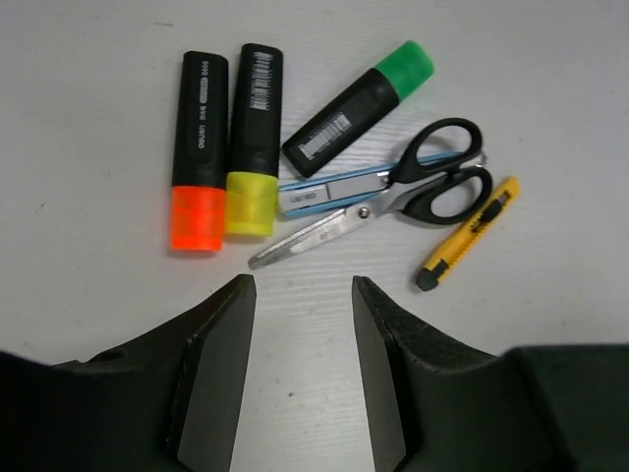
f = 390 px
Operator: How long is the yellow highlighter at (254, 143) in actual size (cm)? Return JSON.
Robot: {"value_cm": 10.6}
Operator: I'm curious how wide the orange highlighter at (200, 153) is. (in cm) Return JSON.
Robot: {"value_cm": 2.6}
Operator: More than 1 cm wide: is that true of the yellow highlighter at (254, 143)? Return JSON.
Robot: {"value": true}
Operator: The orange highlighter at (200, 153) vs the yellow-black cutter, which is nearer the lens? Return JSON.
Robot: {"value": "orange highlighter"}
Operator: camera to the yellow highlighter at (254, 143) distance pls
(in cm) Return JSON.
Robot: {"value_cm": 20.2}
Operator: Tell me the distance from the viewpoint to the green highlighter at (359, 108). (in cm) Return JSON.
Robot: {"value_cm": 21.8}
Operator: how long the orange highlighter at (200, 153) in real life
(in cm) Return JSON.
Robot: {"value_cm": 10.4}
